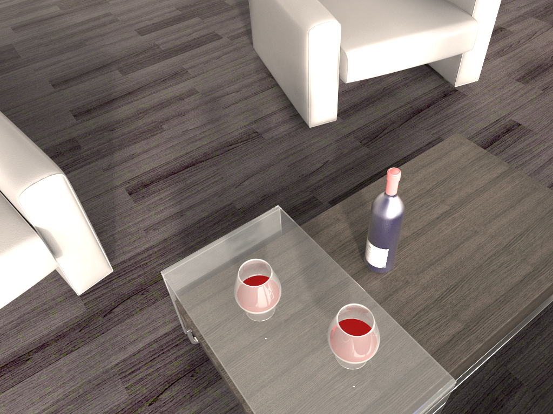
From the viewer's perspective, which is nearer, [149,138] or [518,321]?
[518,321]

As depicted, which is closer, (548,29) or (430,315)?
(430,315)

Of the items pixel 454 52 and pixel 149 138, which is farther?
pixel 149 138

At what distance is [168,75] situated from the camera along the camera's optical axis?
2673 millimetres

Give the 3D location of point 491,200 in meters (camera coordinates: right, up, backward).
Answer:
(0.70, -0.04, -1.56)

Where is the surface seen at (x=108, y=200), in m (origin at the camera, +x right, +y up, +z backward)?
(-0.71, -0.05, -2.01)

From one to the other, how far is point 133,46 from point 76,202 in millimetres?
1766

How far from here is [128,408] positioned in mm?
1401

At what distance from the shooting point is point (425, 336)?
125 centimetres

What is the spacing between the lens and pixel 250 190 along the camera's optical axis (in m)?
2.01

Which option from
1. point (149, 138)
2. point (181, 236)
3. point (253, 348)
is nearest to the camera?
point (253, 348)

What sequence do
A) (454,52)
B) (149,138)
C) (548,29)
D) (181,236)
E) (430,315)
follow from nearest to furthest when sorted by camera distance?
1. (430,315)
2. (181,236)
3. (454,52)
4. (149,138)
5. (548,29)

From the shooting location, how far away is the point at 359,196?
5.28ft

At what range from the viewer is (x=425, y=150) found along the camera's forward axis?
2.12 meters

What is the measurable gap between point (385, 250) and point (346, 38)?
1086 mm

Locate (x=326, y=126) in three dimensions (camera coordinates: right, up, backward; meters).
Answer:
(0.24, 0.30, -2.28)

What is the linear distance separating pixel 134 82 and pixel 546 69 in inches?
87.0

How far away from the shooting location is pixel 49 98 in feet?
8.45

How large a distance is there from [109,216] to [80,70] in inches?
48.5

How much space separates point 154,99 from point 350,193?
1199mm

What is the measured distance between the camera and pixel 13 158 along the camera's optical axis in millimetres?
1384

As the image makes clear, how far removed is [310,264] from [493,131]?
1.35 meters

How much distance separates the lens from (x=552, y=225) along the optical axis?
1479mm
